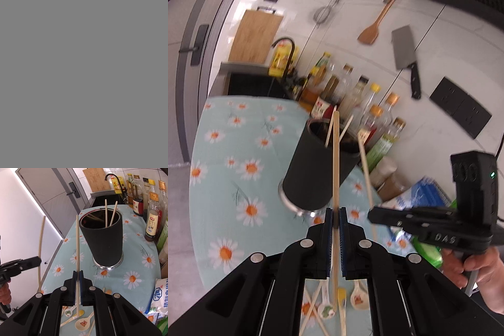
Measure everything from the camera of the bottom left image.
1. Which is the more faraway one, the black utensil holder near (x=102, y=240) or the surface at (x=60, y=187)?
The surface at (x=60, y=187) is further away.
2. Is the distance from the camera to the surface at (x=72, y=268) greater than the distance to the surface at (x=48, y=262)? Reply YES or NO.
NO
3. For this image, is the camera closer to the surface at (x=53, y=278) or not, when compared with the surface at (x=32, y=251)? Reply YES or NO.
YES
